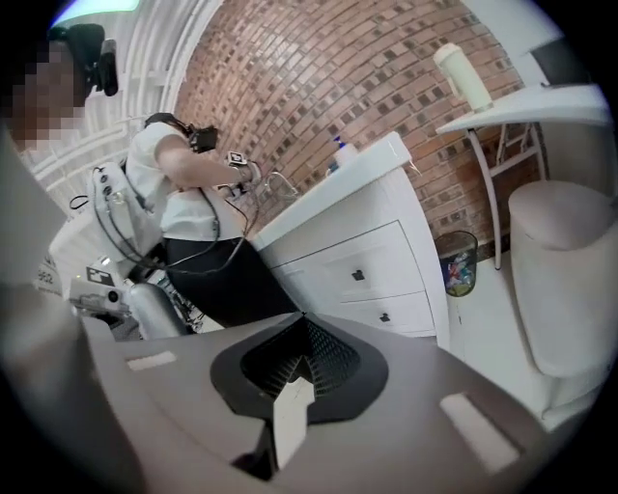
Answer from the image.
which of the spot at pixel column 262, row 176 and the spot at pixel column 363, row 122 does the camera see from farther away
the spot at pixel column 262, row 176
Find which of the spot at pixel column 397, row 119 and the spot at pixel column 381, row 227 lies farther from the camera.
the spot at pixel column 397, row 119
camera to the spot at pixel column 225, row 261 distance pls
40.3 centimetres
How distant is the spot at pixel column 363, row 122 from the spot at pixel column 412, row 159?
29.1 centimetres
